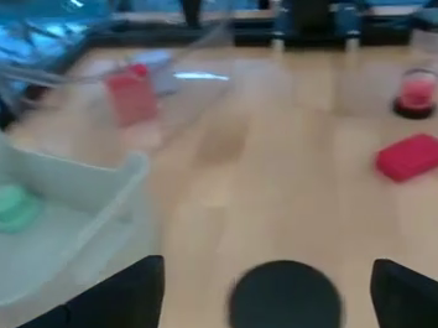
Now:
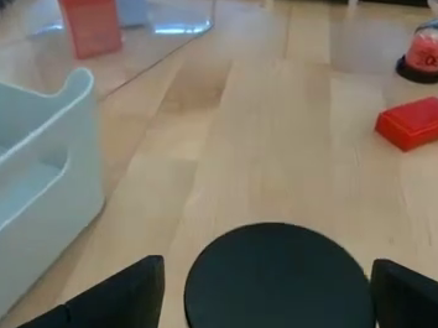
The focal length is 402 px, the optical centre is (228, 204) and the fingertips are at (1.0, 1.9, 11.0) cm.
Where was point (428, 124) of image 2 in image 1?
[418, 159]
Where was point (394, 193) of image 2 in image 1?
[390, 221]
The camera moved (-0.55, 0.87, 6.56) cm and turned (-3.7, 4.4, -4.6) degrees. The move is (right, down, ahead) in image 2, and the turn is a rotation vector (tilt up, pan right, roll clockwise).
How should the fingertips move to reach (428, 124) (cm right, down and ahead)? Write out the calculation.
Match in image 1: (418, 159)
Lens distortion: small
Without the rotation = (418, 159) rotated by (3.7, -4.4, 4.6) degrees = (387, 148)
Disparity in x = 387 - 428 = -41 px
Pixels from centre = 387 - 228 = 159 px
Depth = (focal length * move right - pixels from centre * move ahead) / disparity = (402 * (-0.55) - 159 * 6.56) / (-41) = (-221.1 - 1043.04) / (-41) = -1264.14 / (-41) = 30.8 cm
Right of the camera ~ 15.5 cm
Down from the camera ~ -6.2 cm
From the fingertips = (right, down, depth) - fingertips = (15.5, -6.2, 30.8) - (1.0, 1.9, 11.0) = (14.5, -8.1, 19.8) cm
Between the fingers? no
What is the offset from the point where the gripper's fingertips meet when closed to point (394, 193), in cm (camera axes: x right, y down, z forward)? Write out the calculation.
Match in image 1: (390, 221)
Lens distortion: small
Without the rotation = (390, 221) rotated by (3.7, -4.4, 4.6) degrees = (354, 206)
Disparity in x = 354 - 394 = -40 px
Pixels from centre = 354 - 228 = 126 px
Depth = (focal length * move right - pixels from centre * move ahead) / disparity = (402 * (-0.55) - 126 * 6.56) / (-40) = (-221.1 - 826.56) / (-40) = -1047.66 / (-40) = 26.2 cm
Right of the camera = (x - centre x) * depth / focal length = (394 - 228) * 26.2 / 402 = 10.8 cm
Down from the camera = (y - centre y) * depth / focal length = (193 - 204) * 26.2 / 402 = -0.7 cm
From the fingertips = (right, down, depth) - fingertips = (10.8, -0.7, 26.2) - (1.0, 1.9, 11.0) = (9.8, -2.6, 15.2) cm
Between the fingers? no
